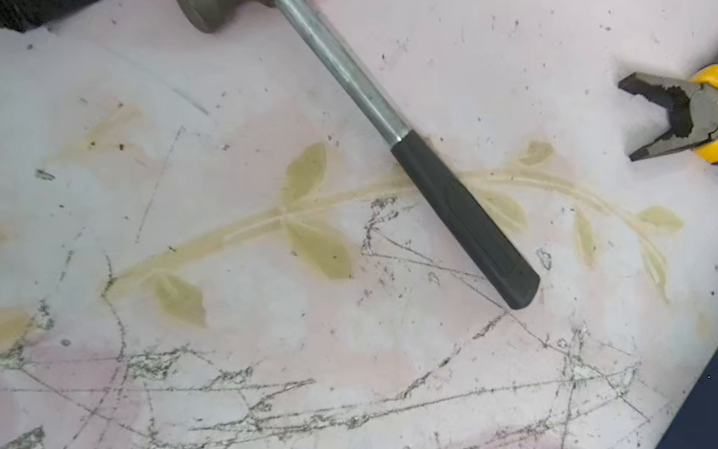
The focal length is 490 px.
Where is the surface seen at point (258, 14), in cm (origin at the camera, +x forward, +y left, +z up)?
(19.9, 3.5, 7.3)

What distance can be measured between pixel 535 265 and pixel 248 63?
13.8 centimetres

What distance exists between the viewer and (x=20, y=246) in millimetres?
176

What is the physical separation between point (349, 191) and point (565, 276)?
0.333 feet

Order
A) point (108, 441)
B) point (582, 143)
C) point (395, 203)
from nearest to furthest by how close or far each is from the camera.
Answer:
point (108, 441) < point (395, 203) < point (582, 143)

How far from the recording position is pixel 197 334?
18.1cm

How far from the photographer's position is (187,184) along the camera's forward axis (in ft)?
0.613

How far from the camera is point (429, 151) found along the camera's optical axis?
0.632ft

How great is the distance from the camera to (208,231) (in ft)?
0.609

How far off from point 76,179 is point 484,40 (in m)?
0.163

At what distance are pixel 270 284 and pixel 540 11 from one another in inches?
6.57

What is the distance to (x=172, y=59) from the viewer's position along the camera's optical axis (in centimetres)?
19.2

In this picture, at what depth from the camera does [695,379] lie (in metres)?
0.215

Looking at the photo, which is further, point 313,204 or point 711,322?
point 711,322

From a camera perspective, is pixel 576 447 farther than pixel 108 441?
Yes

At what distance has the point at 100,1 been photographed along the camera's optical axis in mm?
190

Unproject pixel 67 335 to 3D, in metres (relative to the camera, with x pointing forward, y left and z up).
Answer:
(0.174, 0.089, -0.033)

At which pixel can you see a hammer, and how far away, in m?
(352,82), 0.191 m
